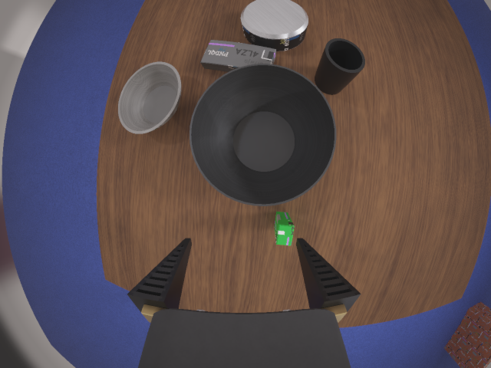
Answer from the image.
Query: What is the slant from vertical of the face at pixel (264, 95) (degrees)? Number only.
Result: 35
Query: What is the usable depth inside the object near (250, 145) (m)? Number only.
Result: 0.057
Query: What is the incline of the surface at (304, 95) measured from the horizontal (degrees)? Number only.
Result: 73
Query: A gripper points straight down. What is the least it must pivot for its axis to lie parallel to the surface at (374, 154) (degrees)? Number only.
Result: 90
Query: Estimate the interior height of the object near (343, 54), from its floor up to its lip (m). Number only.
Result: 0.060
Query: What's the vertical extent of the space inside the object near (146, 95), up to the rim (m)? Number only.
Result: 0.032
